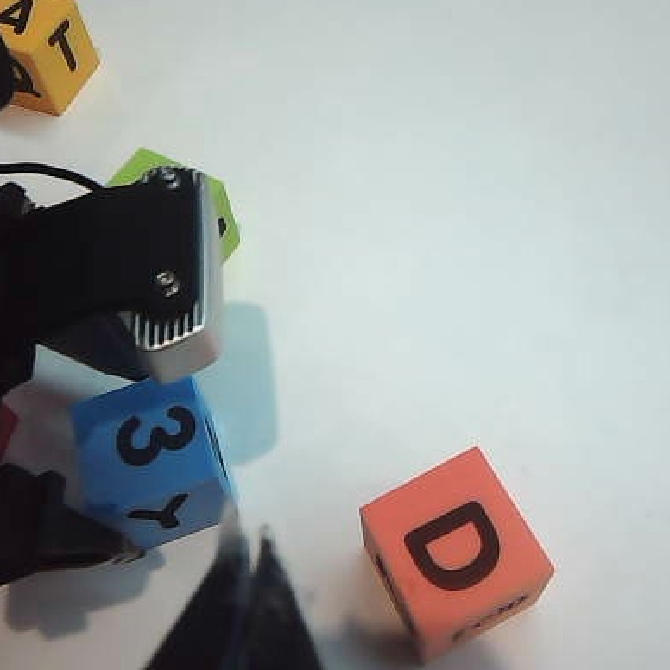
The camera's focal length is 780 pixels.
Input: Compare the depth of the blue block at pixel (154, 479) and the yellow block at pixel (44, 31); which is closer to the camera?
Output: the blue block
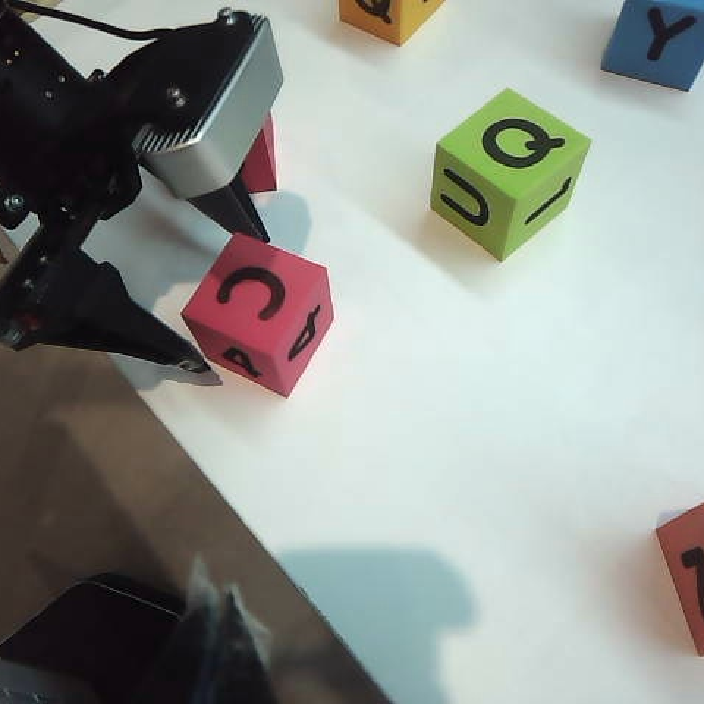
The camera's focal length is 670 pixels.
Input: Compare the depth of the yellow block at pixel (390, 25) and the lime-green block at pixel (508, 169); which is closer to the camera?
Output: the lime-green block
